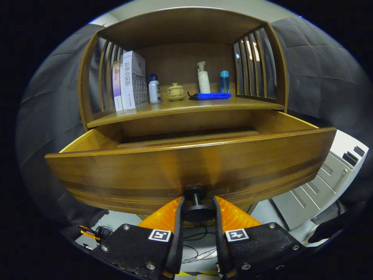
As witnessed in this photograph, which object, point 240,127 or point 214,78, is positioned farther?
point 214,78

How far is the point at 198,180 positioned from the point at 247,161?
6.0 centimetres

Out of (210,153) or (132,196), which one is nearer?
(210,153)

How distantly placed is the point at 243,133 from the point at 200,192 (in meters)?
0.32

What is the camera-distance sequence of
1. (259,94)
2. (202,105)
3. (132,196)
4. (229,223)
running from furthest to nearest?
1. (259,94)
2. (202,105)
3. (132,196)
4. (229,223)

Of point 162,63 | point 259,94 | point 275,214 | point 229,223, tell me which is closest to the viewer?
point 229,223

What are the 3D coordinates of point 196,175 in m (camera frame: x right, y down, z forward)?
(0.010, 0.043, 0.132)

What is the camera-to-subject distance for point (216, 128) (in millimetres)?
453

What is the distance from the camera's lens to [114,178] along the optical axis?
0.14 meters

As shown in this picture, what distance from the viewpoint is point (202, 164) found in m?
0.13

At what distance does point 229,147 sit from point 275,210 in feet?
3.18

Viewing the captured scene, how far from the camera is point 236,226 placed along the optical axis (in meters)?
0.07

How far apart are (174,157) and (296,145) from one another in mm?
155

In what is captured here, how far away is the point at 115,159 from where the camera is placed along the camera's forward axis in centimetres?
12.3

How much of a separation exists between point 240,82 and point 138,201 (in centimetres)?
61.6

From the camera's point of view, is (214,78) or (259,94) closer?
(259,94)

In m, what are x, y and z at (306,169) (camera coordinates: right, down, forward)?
(0.207, 0.057, 0.141)

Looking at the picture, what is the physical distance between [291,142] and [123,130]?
19.68 inches

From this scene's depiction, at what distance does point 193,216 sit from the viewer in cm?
10.9

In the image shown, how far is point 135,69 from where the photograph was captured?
0.35 metres

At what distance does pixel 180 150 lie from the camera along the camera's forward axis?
0.391 ft

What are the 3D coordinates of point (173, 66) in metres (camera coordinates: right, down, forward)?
(-0.072, -0.396, 0.501)

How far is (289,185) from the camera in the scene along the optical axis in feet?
0.49
